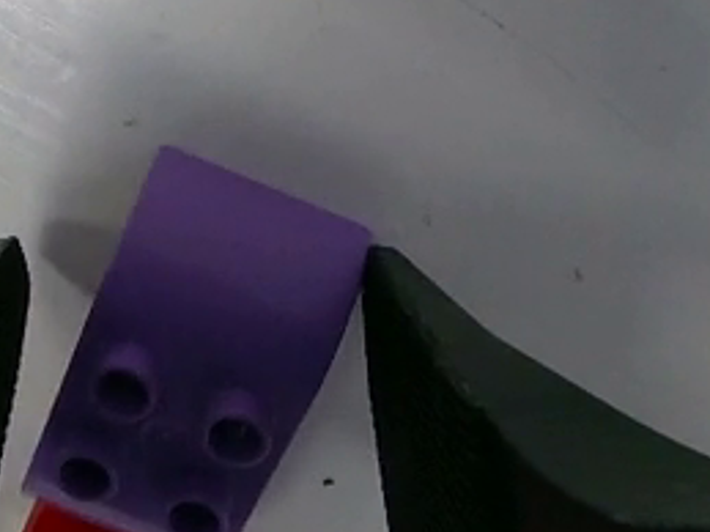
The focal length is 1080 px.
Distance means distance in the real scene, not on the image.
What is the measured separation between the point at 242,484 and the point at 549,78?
64mm

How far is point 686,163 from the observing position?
0.138 metres

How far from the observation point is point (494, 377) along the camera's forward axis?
3.97 inches

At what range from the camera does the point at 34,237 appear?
5.91 inches

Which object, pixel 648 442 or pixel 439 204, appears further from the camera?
pixel 439 204

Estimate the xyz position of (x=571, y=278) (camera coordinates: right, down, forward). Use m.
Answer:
(0.028, 0.001, 0.148)

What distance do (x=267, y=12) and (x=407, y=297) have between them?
3.9 cm

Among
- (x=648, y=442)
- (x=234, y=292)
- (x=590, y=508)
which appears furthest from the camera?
(x=234, y=292)

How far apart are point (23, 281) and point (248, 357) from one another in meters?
0.034

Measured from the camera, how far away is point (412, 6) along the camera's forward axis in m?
0.129

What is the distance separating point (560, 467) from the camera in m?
0.079

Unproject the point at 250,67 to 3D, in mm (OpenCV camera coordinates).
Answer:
(-13, -25, 135)

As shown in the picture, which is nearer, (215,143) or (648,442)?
(648,442)

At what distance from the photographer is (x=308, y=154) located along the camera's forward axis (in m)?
0.140

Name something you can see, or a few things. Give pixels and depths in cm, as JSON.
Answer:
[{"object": "purple lego", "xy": [198, 349], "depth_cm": 13.3}]

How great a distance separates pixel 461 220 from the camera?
0.144 meters

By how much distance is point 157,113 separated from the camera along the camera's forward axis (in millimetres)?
139

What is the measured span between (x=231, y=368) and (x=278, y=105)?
0.034 metres
